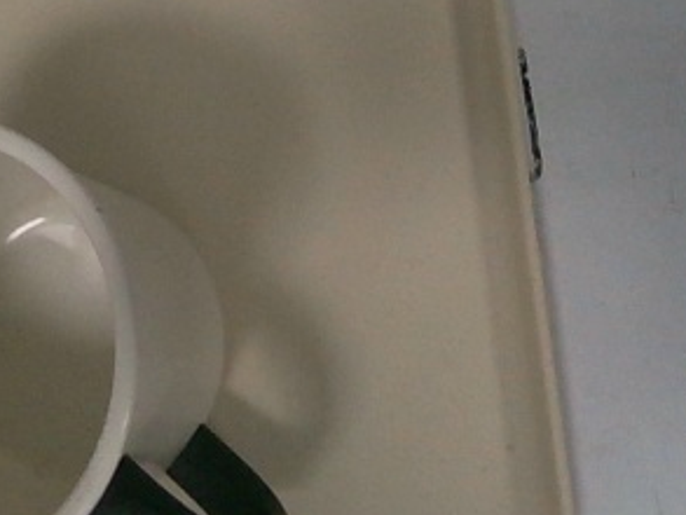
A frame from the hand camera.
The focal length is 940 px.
est. distance pixel column 623, row 134 to pixel column 228, row 331 (centimeters): 11.5
line length pixel column 307, row 474 to pixel column 214, row 202 (centimeters): 7.6
d(pixel column 570, row 284, pixel column 249, row 431) (centimeters): 9.1
pixel column 228, row 331 camera distance (centimeters): 25.7
depth of pixel column 570, row 284 (centimeters): 24.9
range to pixel column 214, row 202 (centimeters): 26.0
